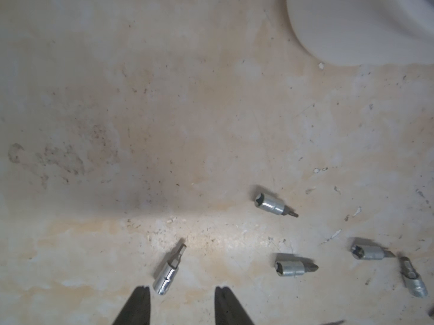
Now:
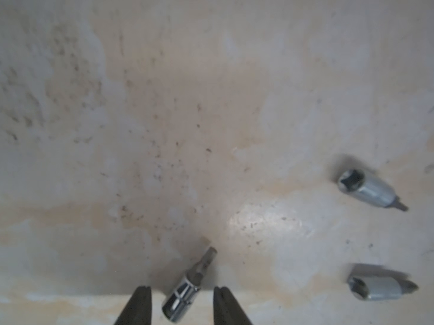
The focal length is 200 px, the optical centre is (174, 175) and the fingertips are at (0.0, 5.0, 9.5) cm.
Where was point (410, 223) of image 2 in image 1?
[305, 225]
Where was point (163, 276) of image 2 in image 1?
[153, 265]
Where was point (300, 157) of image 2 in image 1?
[231, 187]
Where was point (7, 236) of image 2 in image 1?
[55, 241]
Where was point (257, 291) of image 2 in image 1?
[216, 275]
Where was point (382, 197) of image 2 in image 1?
[276, 208]
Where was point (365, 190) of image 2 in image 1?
[265, 204]
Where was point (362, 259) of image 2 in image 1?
[281, 250]
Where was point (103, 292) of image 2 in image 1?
[114, 278]
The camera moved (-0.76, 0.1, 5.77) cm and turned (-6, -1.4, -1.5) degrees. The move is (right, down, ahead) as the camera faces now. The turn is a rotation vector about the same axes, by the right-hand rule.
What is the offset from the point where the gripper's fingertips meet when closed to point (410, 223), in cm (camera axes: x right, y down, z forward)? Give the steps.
Match in image 1: (305, 225)
Lens distortion: small
With the camera's turn undone = (305, 225) rotated by (6, 1.4, 1.5) degrees = (308, 207)
Disparity in x = 308 - 410 = -102 px
Pixels from centre = 308 - 174 = 134 px
Depth = (focal length · move right - pixels from centre · move ahead) / disparity = (200 · (-0.76) - 134 · 5.77) / (-102) = (-152 - 773.18) / (-102) = -925.18 / (-102) = 9.1 cm
Right of the camera ≈ 10.8 cm
Down from the camera ≈ 2.0 cm
From the fingertips = (right, down, depth) - fingertips = (10.8, 2.0, 9.1) - (0.0, 5.0, 9.5) = (10.8, -3.0, -0.4) cm
Is that point where the fingertips would close? no
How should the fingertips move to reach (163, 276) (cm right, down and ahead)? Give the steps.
Match in image 1: (153, 265)
Lens distortion: small
With the camera's turn undone = (153, 265) rotated by (6, 1.4, 1.5) degrees = (157, 240)
Disparity in y = 240 - 276 = -36 px
Pixels from centre = 240 - 175 = 65 px
Depth = (focal length · move down - pixels from centre · move ahead) / disparity = (200 · 0.1 - 65 · 5.77) / (-36) = (20 - 375.05) / (-36) = -355.05 / (-36) = 9.9 cm
Right of the camera ≈ -0.5 cm
Down from the camera ≈ 4.7 cm
From the fingertips = (right, down, depth) - fingertips = (-0.5, 4.7, 9.9) - (0.0, 5.0, 9.5) = (-0.5, -0.3, 0.4) cm
Is that point where the fingertips would close? yes
